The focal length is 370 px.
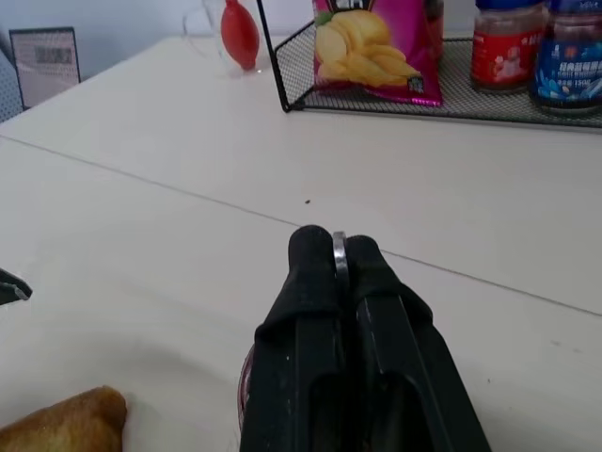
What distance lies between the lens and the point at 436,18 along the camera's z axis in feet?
1.18

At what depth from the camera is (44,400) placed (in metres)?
0.20

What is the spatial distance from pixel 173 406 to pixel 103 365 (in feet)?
0.18

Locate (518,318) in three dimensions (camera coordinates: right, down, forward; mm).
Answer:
(110, 45, 182)

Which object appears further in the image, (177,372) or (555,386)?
(177,372)

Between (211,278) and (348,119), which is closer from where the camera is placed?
(211,278)

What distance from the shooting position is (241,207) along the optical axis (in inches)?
11.56

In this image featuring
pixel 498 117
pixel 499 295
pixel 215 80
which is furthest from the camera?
pixel 215 80

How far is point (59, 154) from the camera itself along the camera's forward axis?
449 mm

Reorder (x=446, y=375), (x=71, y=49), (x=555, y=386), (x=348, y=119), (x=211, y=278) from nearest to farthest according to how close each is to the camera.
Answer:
(x=446, y=375) < (x=555, y=386) < (x=211, y=278) < (x=348, y=119) < (x=71, y=49)

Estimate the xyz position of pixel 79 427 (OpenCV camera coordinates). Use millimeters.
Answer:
(-98, 91, 167)

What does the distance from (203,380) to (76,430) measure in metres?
0.06

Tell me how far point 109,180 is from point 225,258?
0.19 metres

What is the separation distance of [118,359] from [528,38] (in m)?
0.38

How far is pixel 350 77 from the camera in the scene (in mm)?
353

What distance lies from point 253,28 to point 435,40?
228 millimetres

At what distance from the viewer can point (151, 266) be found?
0.26 meters

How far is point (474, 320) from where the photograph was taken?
186 millimetres

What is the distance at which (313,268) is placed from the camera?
7.9 cm

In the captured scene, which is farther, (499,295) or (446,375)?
(499,295)

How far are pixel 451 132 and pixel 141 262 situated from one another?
267 mm

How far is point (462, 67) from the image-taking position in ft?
1.26

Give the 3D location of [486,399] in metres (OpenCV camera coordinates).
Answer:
(0.082, 0.074, 0.158)
